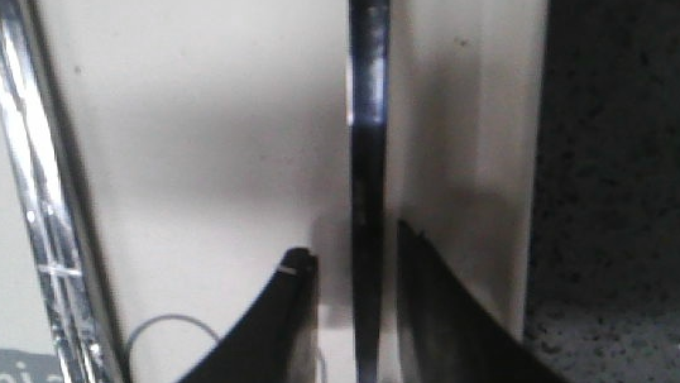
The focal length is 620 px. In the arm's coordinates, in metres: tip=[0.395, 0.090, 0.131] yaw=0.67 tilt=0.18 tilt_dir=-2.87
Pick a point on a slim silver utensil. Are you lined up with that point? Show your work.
Slim silver utensil: at (95, 382)
Spot straight below the gripper: (372, 265)
Offset right in the image ≈ -0.065 m
Offset up in the image ≈ -0.034 m
Image right, in the arm's axes = (cos(yaw), sin(yaw)) = (cos(0.67), sin(0.67)) = (0.784, 0.621)
Image up, in the arm's axes = (-sin(yaw), cos(yaw)) = (-0.621, 0.784)
Move = offset right × image right + offset up × image up = -0.065 × (0.784, 0.621) + (-0.034) × (-0.621, 0.784) = (-0.030, -0.067) m
Goal = tip + move = (0.395, 0.090) + (-0.030, -0.067) = (0.365, 0.023) m
Length of the move = √((-0.030)² + (-0.067)²) = 0.073 m
Lined up (within 0.02 m)? 0.073 ≥ 0.02, so no
